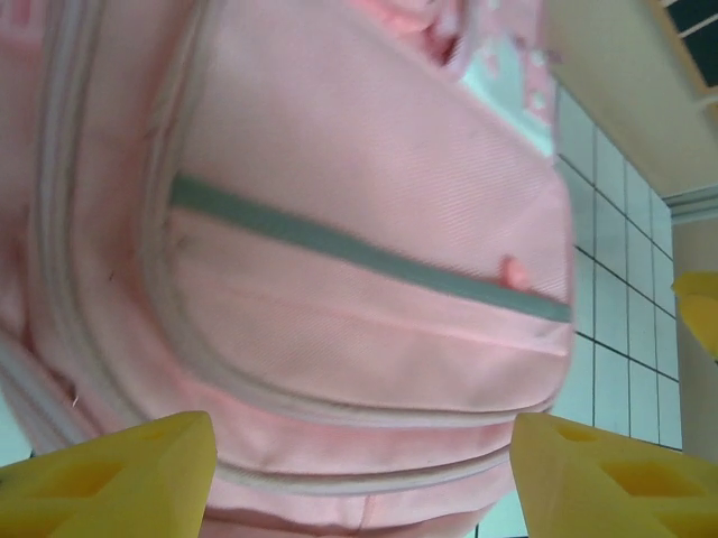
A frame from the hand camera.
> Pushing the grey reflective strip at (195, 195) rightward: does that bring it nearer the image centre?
yes
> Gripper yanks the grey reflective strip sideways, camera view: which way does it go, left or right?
right
